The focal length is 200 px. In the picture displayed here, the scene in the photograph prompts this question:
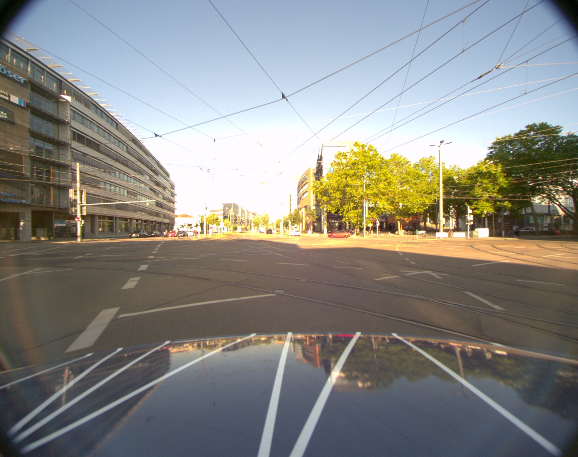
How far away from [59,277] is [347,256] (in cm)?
1266

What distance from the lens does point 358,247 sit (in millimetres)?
17770

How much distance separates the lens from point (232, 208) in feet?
129

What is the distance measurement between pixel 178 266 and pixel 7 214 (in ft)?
139

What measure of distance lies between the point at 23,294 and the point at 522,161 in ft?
192

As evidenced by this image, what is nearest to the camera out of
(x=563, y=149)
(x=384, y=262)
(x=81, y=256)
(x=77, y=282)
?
(x=77, y=282)

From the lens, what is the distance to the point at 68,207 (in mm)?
30735

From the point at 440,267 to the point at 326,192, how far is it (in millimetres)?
39429

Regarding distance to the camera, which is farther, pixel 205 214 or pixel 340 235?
pixel 205 214

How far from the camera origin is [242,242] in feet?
80.4

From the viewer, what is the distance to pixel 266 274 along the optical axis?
7.62 meters

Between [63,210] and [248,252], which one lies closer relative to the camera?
[248,252]

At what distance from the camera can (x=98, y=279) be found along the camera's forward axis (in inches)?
275

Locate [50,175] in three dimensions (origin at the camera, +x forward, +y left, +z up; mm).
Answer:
(30145, 35587, 8207)

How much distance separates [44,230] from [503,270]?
5088 centimetres

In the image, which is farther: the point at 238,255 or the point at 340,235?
the point at 340,235

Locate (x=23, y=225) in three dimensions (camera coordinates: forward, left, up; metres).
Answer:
(26.56, 34.90, 0.71)

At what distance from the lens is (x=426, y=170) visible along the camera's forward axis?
50900mm

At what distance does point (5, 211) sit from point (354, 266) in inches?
1640

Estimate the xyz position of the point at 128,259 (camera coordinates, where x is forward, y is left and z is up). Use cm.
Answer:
(1156, 919, -162)

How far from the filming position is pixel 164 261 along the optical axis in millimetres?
10856

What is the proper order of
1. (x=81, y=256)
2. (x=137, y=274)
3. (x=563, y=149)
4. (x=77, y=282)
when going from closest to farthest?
(x=77, y=282) → (x=137, y=274) → (x=81, y=256) → (x=563, y=149)

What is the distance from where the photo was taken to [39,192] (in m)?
30.5
